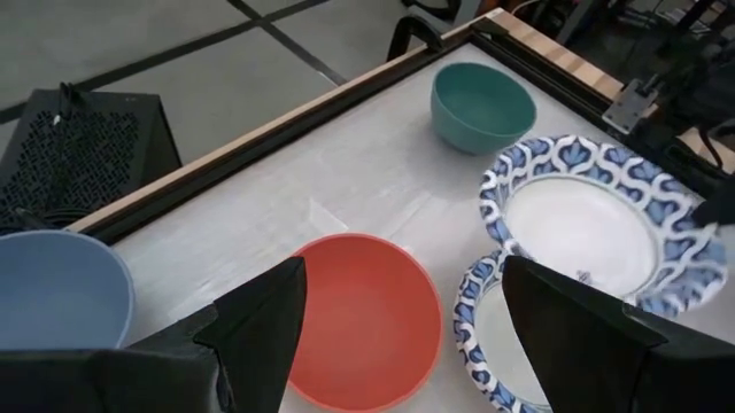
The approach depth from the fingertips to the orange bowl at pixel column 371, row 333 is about 208 mm.
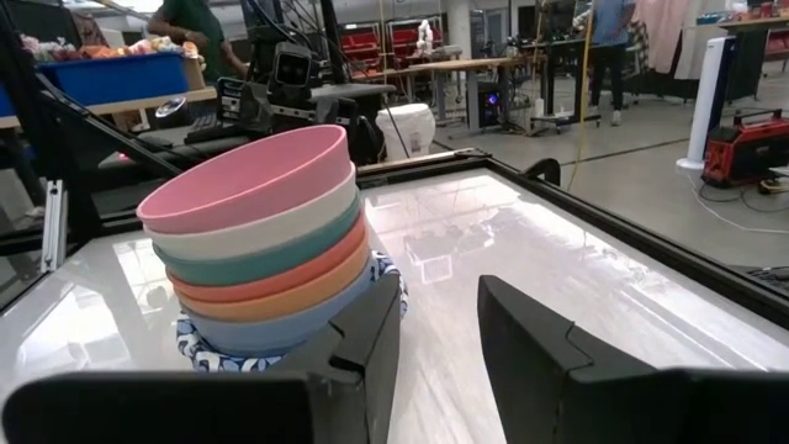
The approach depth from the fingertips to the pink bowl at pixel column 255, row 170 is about 253 mm.
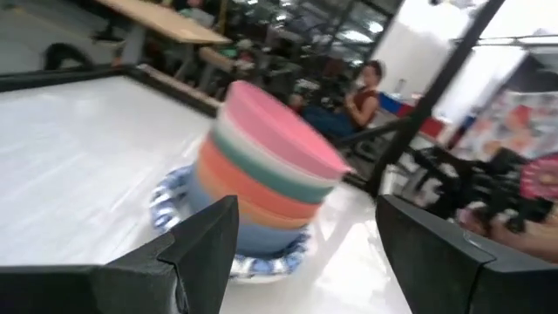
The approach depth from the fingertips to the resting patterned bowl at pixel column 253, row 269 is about 117 mm.
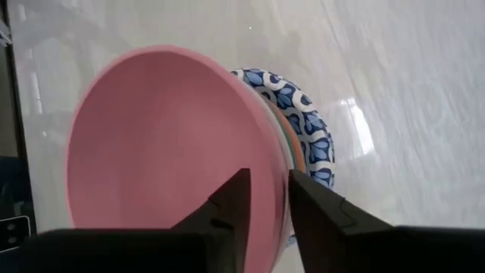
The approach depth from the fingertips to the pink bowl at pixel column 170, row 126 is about 69 mm.
